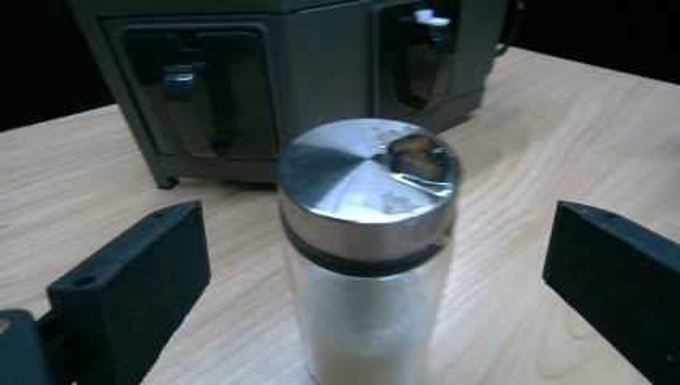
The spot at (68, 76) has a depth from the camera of 1.79 meters.
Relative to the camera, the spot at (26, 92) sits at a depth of 1.75 meters.
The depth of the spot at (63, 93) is 1.82 meters.
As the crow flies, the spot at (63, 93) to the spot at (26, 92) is 0.15 meters.
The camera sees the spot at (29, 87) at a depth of 1.74 meters.
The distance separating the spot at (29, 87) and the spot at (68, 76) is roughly 0.18 meters.
